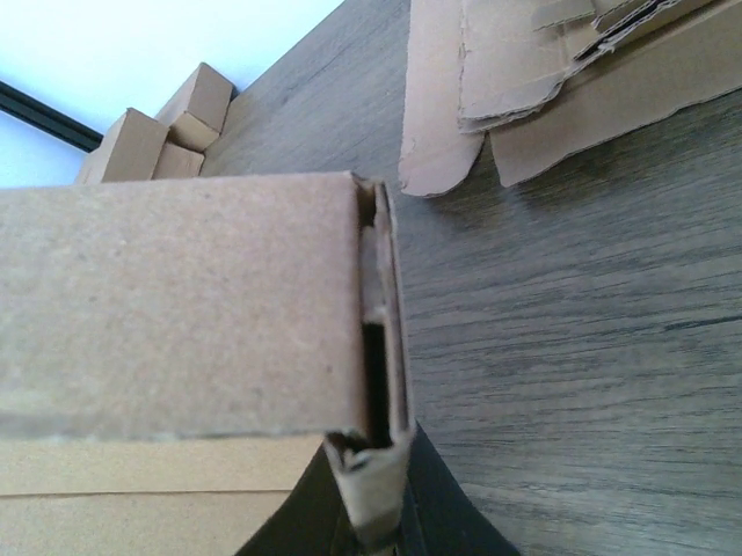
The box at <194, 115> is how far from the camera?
About 0.576 meters.
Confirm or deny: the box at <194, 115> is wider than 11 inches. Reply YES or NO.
NO.
